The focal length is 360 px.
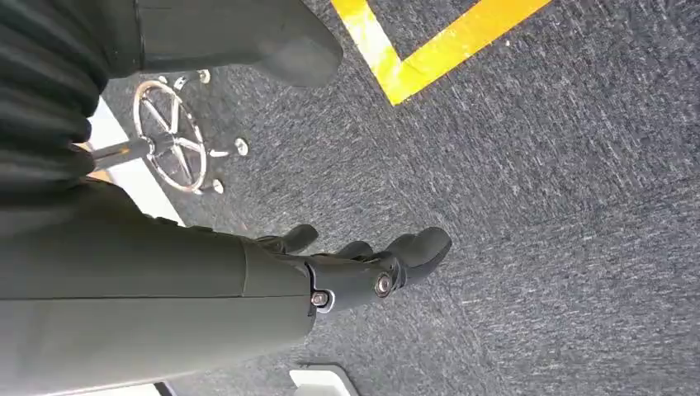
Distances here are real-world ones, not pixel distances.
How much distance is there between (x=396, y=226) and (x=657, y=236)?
0.43 metres

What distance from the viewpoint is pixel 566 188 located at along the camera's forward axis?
56.0cm

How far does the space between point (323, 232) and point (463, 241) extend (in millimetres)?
356

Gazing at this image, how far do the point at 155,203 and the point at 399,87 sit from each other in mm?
1064

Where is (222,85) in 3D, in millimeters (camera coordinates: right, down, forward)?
(-322, -290, 895)

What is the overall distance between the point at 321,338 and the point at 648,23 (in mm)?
1013

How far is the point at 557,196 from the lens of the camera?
57.2cm

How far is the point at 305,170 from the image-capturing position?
0.86 meters

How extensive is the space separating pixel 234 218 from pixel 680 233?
3.289ft

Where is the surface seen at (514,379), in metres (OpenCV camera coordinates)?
(0.350, 0.384, 0.756)

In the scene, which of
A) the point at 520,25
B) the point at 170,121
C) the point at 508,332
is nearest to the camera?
the point at 520,25

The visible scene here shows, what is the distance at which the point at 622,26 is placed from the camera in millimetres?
452

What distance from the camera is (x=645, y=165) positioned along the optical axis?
1.620 ft

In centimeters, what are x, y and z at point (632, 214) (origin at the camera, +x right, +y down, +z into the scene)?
(42.0, 2.1, 52.6)

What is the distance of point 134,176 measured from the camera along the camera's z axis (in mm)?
1306

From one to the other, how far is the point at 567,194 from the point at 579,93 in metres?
0.15

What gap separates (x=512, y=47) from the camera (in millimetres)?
526

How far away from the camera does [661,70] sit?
449mm

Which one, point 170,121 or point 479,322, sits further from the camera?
point 170,121

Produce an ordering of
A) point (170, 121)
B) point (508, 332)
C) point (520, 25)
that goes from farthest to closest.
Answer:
point (170, 121) → point (508, 332) → point (520, 25)

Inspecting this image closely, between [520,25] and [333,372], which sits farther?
[333,372]

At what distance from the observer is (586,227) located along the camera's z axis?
0.57 meters

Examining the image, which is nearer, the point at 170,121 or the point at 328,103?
the point at 328,103
